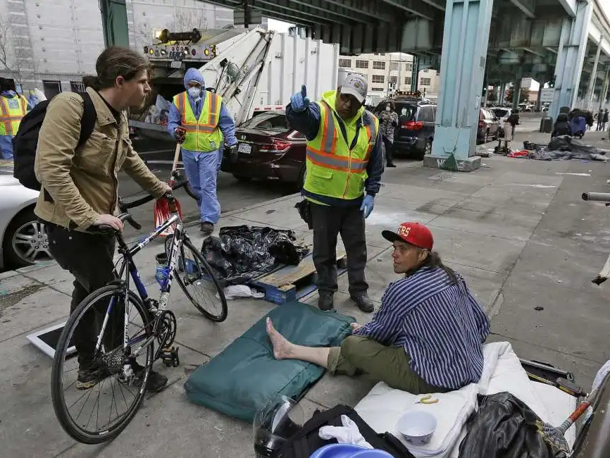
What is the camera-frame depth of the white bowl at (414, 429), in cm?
209.2
